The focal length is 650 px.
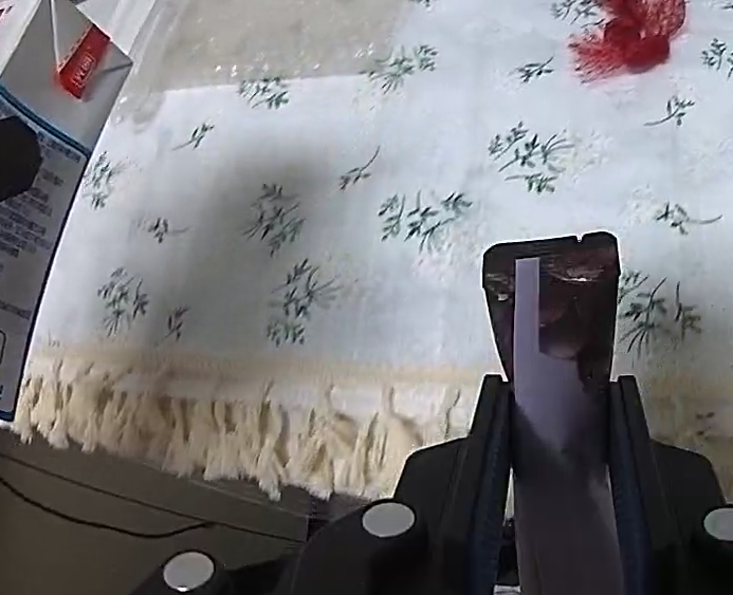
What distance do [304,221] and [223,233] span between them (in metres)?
0.050

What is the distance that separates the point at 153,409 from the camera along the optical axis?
31.5 centimetres

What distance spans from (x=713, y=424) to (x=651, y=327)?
0.049 metres

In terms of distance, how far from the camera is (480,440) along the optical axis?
100 mm

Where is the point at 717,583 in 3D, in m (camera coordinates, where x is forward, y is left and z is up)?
(0.063, -0.038, -0.035)

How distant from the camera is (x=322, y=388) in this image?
0.943 feet

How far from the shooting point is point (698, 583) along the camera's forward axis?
6.4cm

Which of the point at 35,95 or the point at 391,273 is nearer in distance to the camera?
the point at 35,95

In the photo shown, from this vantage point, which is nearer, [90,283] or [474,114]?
[474,114]

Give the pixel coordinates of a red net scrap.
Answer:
(635,26)

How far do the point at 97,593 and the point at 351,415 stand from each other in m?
0.490

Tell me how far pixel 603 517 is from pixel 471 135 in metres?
0.249

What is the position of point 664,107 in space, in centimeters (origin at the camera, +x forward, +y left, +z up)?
(29.2, -14.7, 9.6)

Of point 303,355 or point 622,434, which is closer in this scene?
point 622,434

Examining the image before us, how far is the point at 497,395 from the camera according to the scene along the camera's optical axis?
0.118 m

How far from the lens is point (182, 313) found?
0.337 meters

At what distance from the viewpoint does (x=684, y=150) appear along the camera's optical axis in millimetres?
278

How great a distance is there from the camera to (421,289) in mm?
294

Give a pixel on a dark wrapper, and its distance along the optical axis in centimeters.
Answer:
[566,481], 11.2 centimeters
